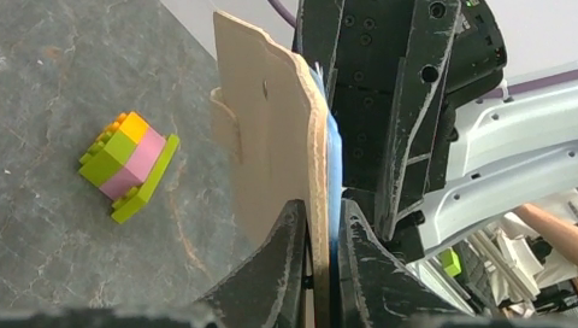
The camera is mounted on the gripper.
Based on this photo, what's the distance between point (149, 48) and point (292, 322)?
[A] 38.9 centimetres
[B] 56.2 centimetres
[B]

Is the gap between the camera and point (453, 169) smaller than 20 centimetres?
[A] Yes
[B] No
[B]

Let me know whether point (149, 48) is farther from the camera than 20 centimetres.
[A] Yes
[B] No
[A]

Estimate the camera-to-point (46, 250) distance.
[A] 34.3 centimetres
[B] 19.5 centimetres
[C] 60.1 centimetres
[A]

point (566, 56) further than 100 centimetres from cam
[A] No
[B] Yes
[A]

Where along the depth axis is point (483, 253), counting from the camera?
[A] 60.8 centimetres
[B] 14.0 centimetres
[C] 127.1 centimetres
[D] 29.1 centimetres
[C]

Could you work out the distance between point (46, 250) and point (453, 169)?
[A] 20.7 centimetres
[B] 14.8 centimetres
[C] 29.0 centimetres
[C]

